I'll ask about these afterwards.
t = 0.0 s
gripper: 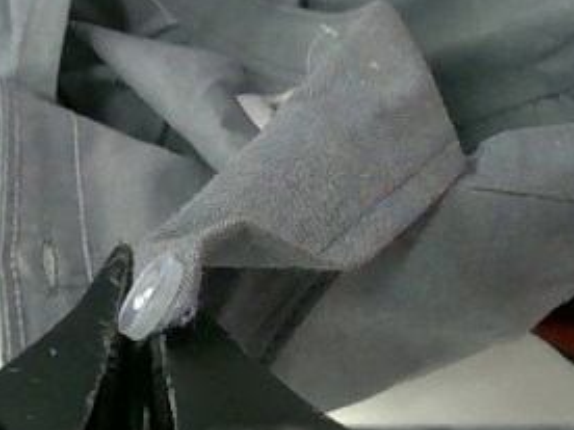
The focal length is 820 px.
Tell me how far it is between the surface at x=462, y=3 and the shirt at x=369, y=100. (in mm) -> 108 mm.
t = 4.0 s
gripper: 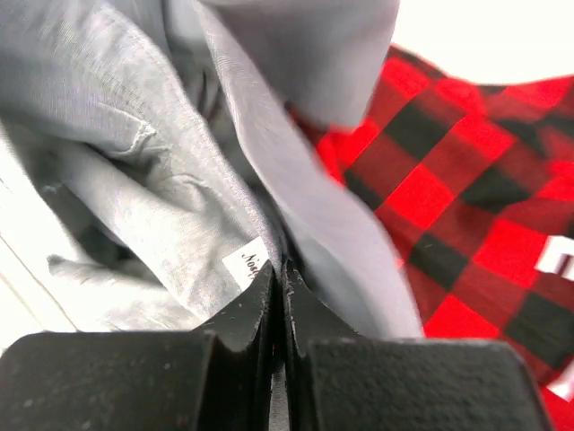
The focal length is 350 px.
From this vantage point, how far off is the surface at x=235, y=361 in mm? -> 42 mm.
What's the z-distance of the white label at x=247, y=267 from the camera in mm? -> 154 mm.
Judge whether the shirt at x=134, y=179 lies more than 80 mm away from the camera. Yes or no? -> Yes.
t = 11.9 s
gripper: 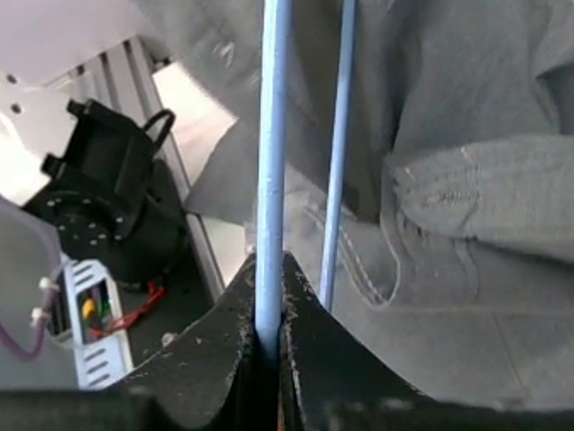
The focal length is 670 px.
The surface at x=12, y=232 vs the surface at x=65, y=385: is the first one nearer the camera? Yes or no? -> No.
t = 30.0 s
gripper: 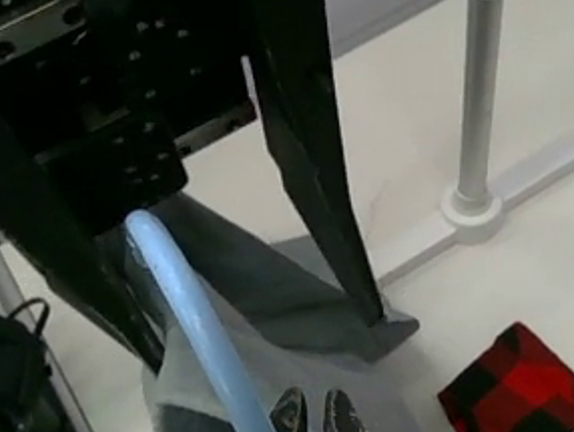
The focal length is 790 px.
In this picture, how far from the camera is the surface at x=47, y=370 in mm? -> 606 mm.
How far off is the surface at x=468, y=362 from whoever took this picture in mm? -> 635 mm.
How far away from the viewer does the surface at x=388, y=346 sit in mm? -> 622 mm.
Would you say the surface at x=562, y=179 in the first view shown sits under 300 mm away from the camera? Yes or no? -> Yes.
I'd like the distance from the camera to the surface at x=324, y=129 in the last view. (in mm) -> 229 mm.
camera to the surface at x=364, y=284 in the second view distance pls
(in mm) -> 124 mm.
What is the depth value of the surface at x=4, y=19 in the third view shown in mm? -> 681 mm.
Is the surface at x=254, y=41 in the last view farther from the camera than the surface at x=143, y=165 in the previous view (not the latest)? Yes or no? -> No.
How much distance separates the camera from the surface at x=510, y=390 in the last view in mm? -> 603 mm.
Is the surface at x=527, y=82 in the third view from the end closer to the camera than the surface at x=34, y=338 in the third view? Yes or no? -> Yes.
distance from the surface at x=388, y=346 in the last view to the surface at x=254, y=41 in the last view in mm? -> 439 mm.
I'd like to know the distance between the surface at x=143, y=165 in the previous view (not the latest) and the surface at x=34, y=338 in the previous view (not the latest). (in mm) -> 187 mm.
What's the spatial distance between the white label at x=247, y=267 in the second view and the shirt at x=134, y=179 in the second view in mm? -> 79 mm.
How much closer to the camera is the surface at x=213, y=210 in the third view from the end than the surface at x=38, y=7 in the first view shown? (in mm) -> 100 mm.
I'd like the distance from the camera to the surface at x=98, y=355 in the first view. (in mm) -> 93 mm.
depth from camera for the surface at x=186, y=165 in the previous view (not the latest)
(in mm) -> 603 mm.
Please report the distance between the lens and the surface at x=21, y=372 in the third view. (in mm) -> 536 mm.
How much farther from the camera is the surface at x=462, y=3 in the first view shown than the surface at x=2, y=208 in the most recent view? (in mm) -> 58 mm.
